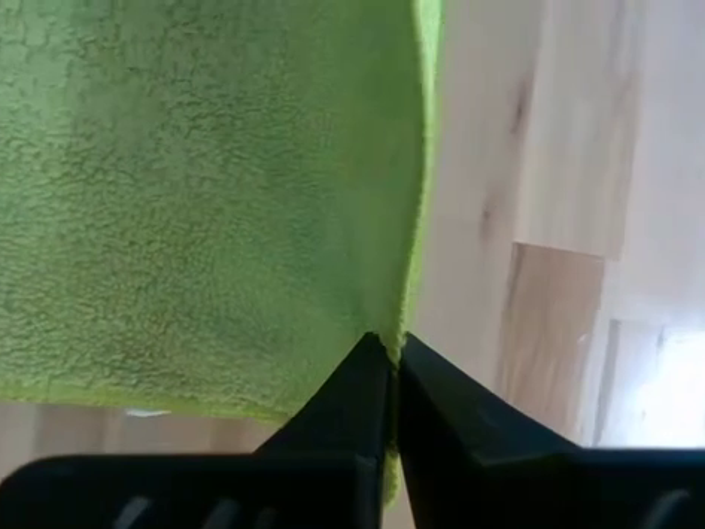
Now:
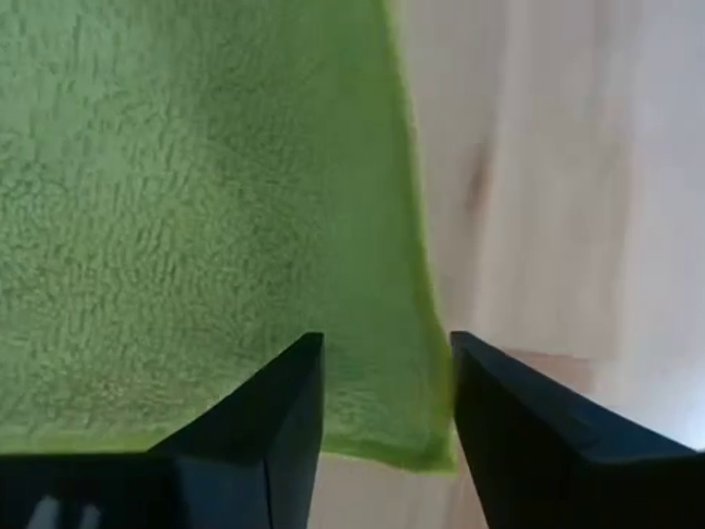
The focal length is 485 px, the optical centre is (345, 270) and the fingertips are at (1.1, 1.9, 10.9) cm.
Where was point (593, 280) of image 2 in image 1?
[608, 192]
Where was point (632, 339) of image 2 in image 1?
[635, 242]
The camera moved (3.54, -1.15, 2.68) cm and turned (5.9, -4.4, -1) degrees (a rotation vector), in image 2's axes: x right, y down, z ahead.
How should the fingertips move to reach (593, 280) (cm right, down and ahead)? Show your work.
In image 1: (608, 192)
Lens distortion: small
With the camera's turn undone = (608, 192) rotated by (-5.9, 4.4, 1) degrees = (656, 245)
Parallax in x = 656 − 593 = 63 px
Pixels from centre = 656 − 345 = 311 px
Depth = (focal length × move right − pixels from centre × move ahead) / parallax = (485 × 3.54 − 311 × 2.68) / 63 = (1716.9 − 833.48) / 63 = 883.42 / 63 = 14.0 cm
Right of the camera = (x − centre x) × depth / focal length = (593 − 345) × 14.0 / 485 = 7.2 cm
Down from the camera = (y − centre y) × depth / focal length = (280 − 270) × 14.0 / 485 = 0.3 cm
Offset = (right, down, depth) − fingertips = (7.2, 0.3, 14.0) − (1.1, 1.9, 10.9) = (6.1, -1.6, 3.1) cm
Between the fingers? no
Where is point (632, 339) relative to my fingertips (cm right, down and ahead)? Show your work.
In image 1: (635, 242)
Lens distortion: small
With the camera's turn undone = (635, 242) rotated by (-5.9, 4.4, 1) degrees = (688, 298)
Parallax in x = 688 − 632 = 56 px
Pixels from centre = 688 − 345 = 343 px
Depth = (focal length × move right − pixels from centre × move ahead) / parallax = (485 × 3.54 − 343 × 2.68) / 56 = (1716.9 − 919.24) / 56 = 797.66 / 56 = 14.2 cm
Right of the camera = (x − centre x) × depth / focal length = (632 − 345) × 14.2 / 485 = 8.4 cm
Down from the camera = (y − centre y) × depth / focal length = (339 − 270) × 14.2 / 485 = 2.0 cm
Offset = (right, down, depth) − fingertips = (8.4, 2.0, 14.2) − (1.1, 1.9, 10.9) = (7.3, 0.1, 3.3) cm
Between the fingers? no
